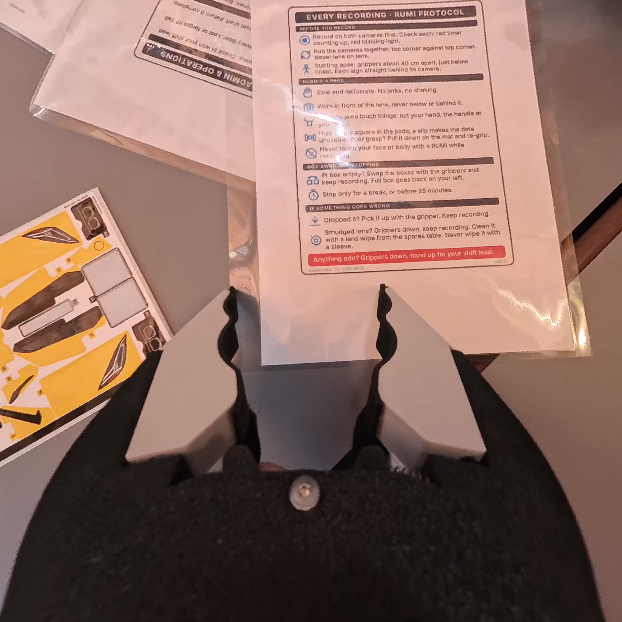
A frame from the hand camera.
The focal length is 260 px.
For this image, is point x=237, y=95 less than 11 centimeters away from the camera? no
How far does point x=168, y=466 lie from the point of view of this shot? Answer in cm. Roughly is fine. 6 centimeters
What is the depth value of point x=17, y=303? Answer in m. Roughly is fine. 0.15 meters
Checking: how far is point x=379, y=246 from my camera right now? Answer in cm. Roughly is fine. 16 centimeters
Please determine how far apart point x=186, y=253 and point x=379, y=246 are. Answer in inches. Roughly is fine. 5 inches
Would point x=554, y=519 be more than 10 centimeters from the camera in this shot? no
